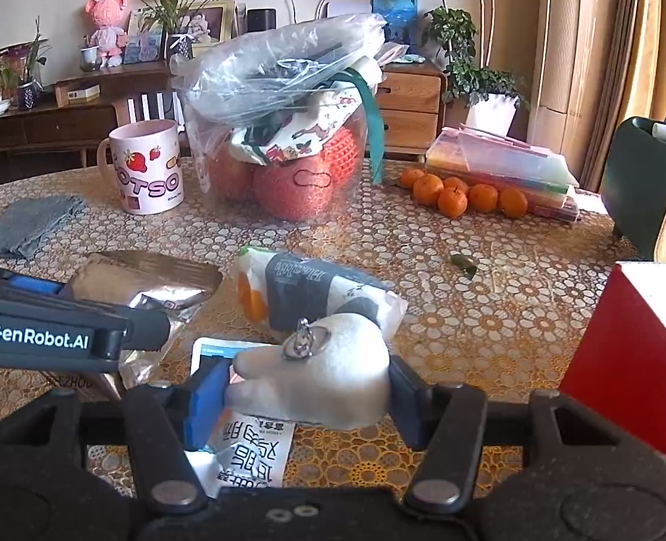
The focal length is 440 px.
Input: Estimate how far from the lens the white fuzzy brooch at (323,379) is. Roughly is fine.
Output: ~0.12 metres.
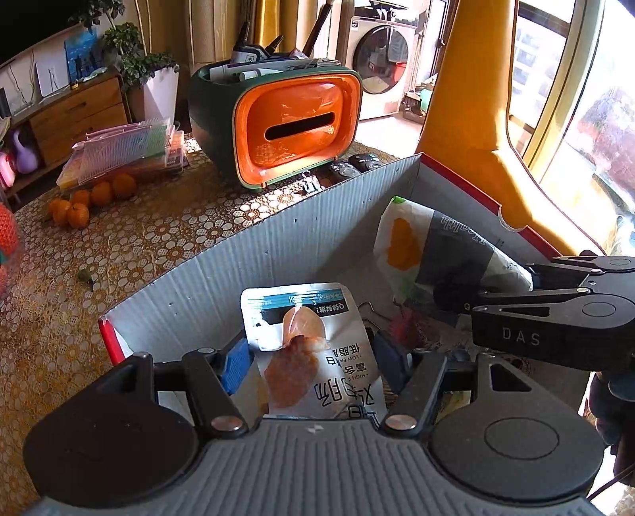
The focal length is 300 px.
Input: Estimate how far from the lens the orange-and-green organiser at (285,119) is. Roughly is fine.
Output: ~0.30 metres.
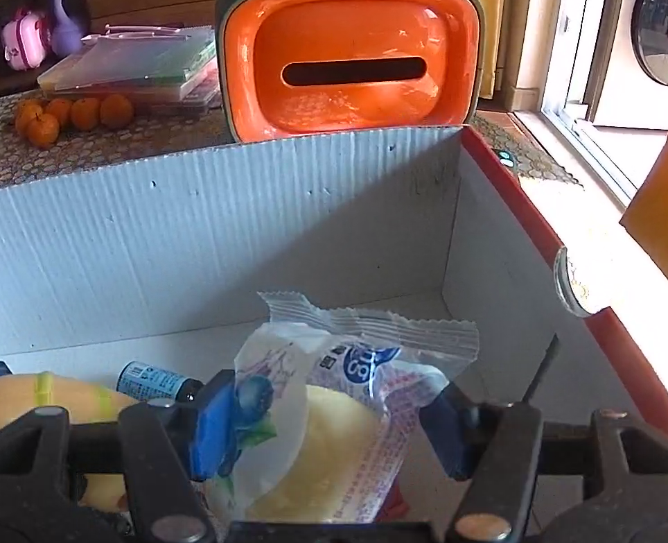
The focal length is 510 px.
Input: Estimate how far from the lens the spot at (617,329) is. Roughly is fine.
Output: ~0.14 metres.
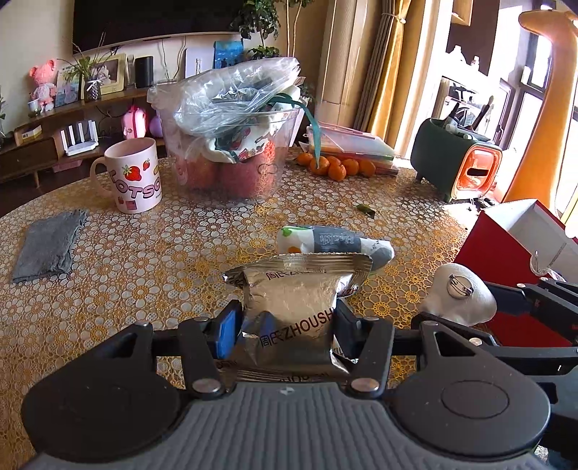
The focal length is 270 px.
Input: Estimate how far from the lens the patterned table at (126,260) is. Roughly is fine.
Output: ~0.29 metres.
